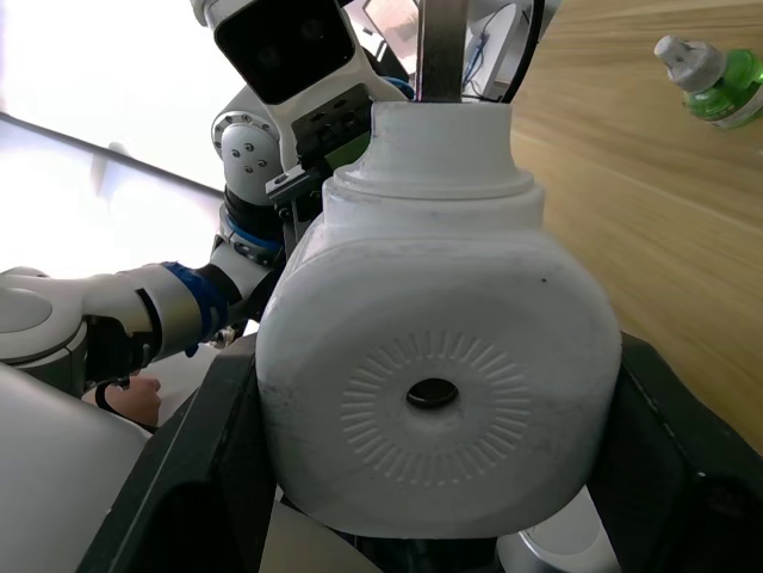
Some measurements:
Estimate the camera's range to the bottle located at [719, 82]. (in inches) About 11.3in
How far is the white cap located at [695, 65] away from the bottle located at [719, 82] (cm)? About 2.1cm
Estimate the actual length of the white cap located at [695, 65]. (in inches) About 1.5in
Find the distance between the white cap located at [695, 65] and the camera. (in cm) About 28.1cm
